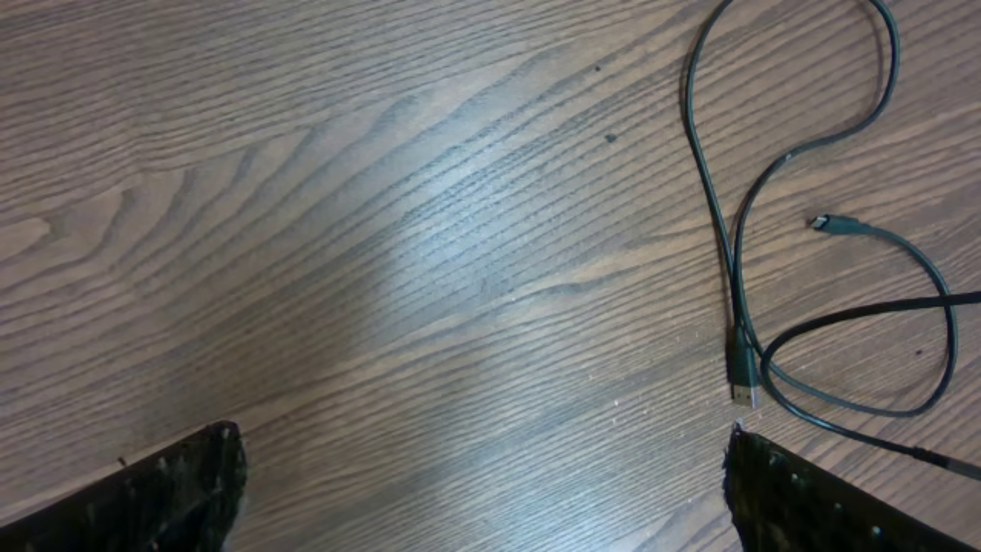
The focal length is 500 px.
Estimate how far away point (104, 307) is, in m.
0.242
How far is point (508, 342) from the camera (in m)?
0.280
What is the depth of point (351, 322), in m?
0.264
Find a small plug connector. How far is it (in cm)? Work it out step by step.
Position in the image: (741, 354)
Opposite edges: (738, 327), (745, 405)
Size in pixels = sqrt((745 - 738)^2 + (405 - 327)^2) = 78 px
Actual size: about 4.9 cm
Depth = focal length * actual size / size in pixels = 500 * 4.9 / 78 = 31.4 cm
